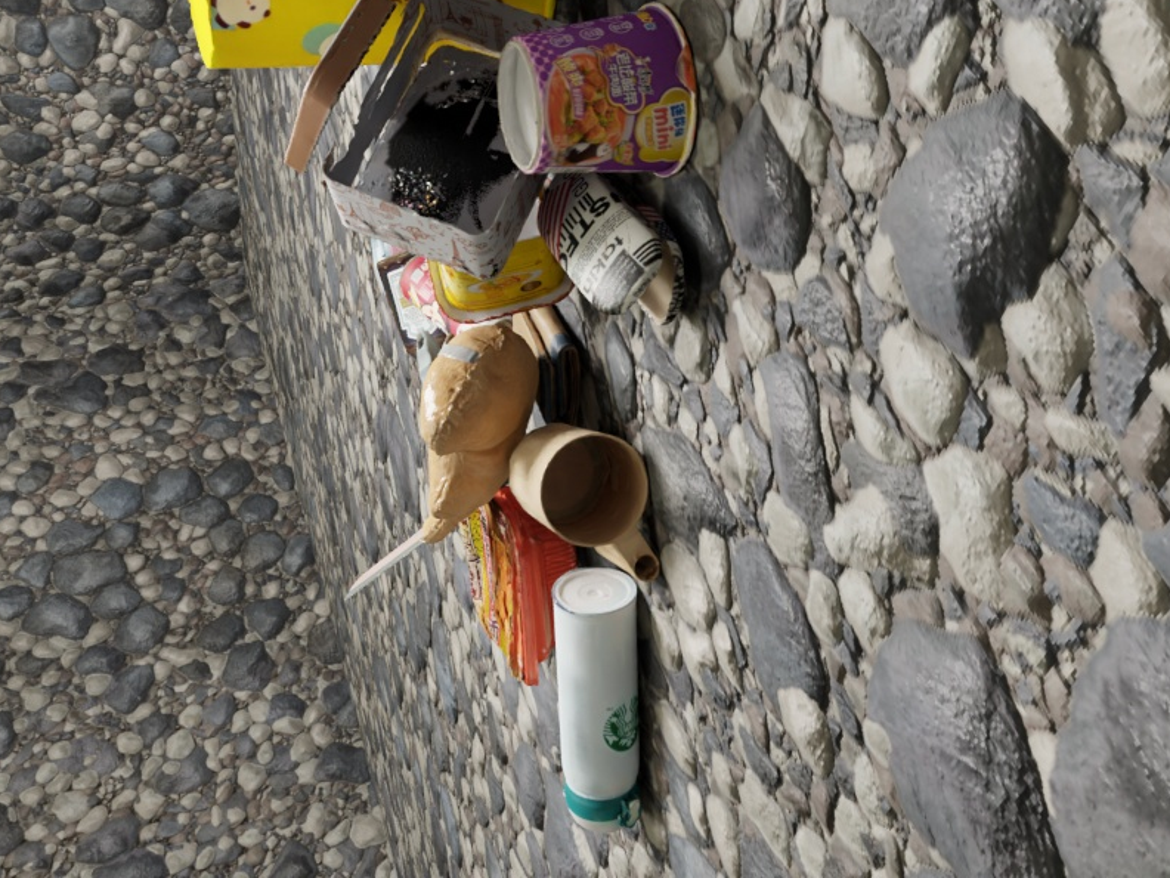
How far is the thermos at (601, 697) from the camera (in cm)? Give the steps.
Edge pixels: (594, 567), (599, 828)
Physical span across the view ≈ 21.1 cm
Span in pixels = √((599 − 594)² + (828 − 567)²) = 261 px
Focal length ≈ 1360 px
Depth = focal length × physical span / span in pixels = 1360 × 21.1 / 261 = 109.9 cm
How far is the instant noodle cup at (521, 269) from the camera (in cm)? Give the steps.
Edge pixels: (439, 308), (552, 254)
Physical span across the view ≈ 9.5 cm
Span in pixels = √((552 − 439)² + (308 − 254)²) = 125 px
Depth = focal length × physical span / span in pixels = 1360 × 9.5 / 125 = 103.4 cm
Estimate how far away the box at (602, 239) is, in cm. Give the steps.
Edge pixels: (549, 181), (680, 312)
Physical span across the view ≈ 12.5 cm
Span in pixels = √((680 − 549)² + (312 − 181)²) = 185 px
Depth = focal length × physical span / span in pixels = 1360 × 12.5 / 185 = 91.9 cm
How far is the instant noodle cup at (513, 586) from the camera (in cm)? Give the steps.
Edge pixels: (505, 488), (533, 685)
Physical span across the view ≈ 18.1 cm
Span in pixels = √((533 − 505)² + (685 − 488)²) = 199 px
Depth = focal length × physical span / span in pixels = 1360 × 18.1 / 199 = 123.7 cm
